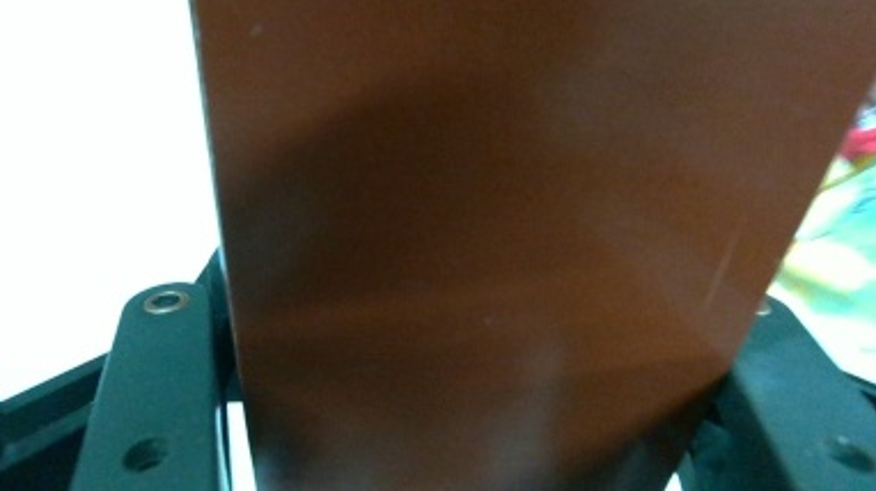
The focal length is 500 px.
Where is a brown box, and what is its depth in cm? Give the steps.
Position in the image: (503, 205)
Edge pixels: (221, 215), (801, 215)
Size in pixels = 801 − 221 = 580 px
True size ≈ 6.1 cm
Distance from the camera = focal length × true size / size in pixels = 500 × 6.1 / 580 = 5.3 cm
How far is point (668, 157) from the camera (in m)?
0.049
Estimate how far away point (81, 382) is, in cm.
7.2
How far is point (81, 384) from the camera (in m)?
0.072
